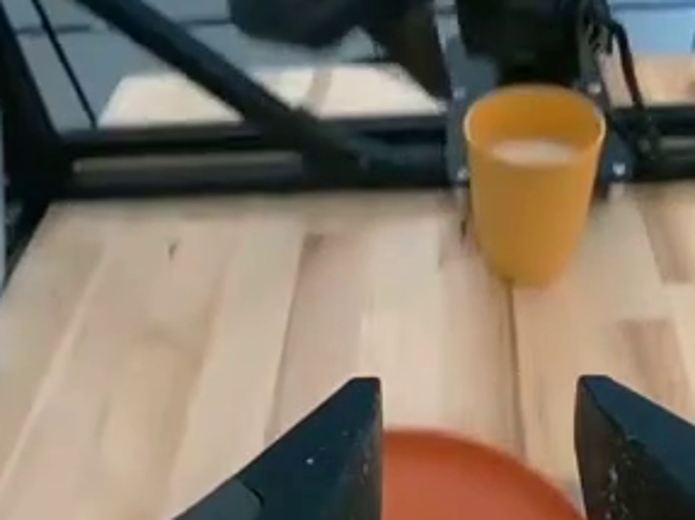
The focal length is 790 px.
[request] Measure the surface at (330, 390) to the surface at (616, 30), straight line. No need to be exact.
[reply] It's about 31 cm.
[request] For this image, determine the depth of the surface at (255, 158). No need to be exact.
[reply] The camera is 61 cm from the surface at (255, 158).
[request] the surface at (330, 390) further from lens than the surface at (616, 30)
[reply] No.
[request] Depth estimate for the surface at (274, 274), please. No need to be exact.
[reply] Its depth is about 53 cm.
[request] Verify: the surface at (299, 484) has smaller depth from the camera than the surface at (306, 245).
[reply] Yes.
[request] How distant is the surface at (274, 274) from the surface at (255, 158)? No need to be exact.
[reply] They're about 12 cm apart.
